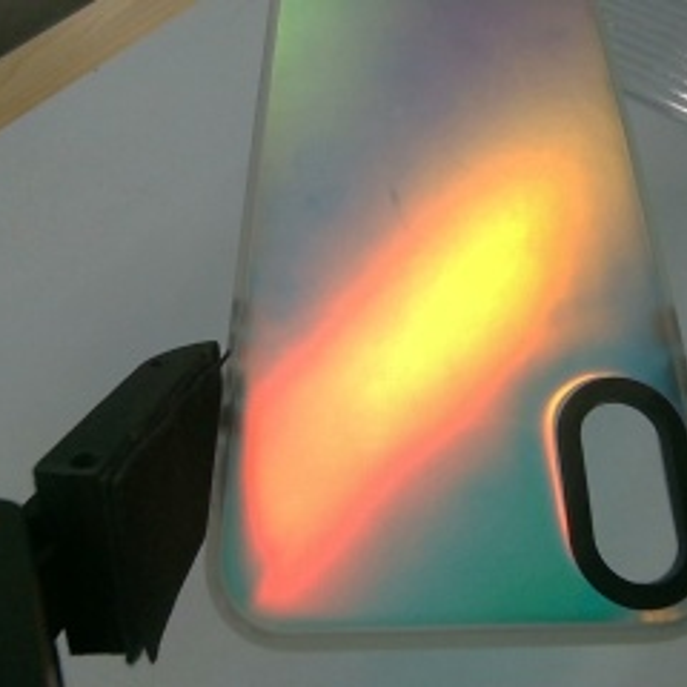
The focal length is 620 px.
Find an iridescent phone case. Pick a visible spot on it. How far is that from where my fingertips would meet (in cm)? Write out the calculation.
Where the fingertips would meet: at (443, 384), depth ≈ 11.4 cm
Iridescent phone case: at (453, 307), depth ≈ 9.2 cm
Ahead = object depth - fingertip depth = 9.2 - 11.4 = -2.2 cm
Right of the fingertips ≈ 0.0 cm
Down from the fingertips ≈ -1.3 cm
Distance = √(ahead² + right² + down²) = √((-2.2)² + 0.0² + (-1.3)²) = 2.6 cm
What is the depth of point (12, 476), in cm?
25.5
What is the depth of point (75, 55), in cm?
42.2
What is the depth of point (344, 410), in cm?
8.9
